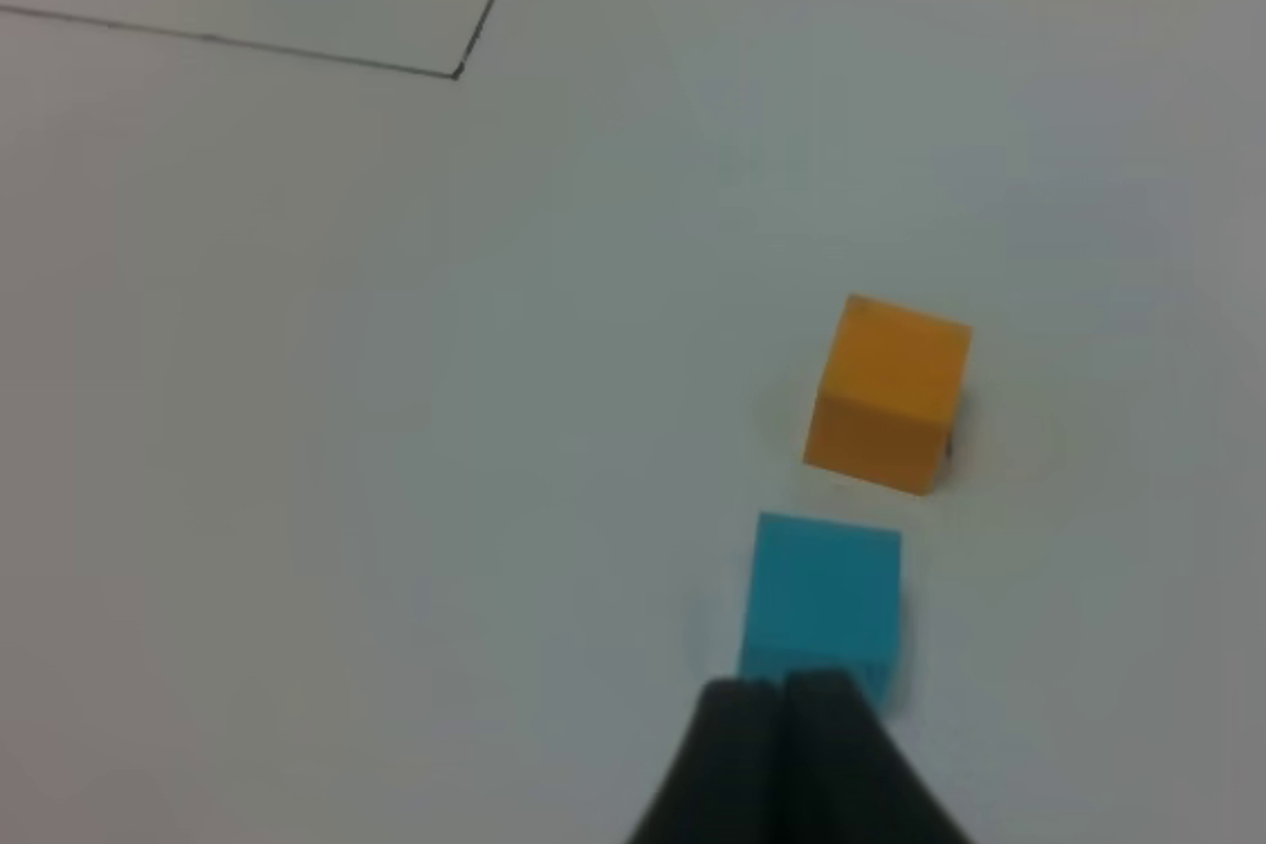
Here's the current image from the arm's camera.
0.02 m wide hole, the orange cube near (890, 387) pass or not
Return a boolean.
False
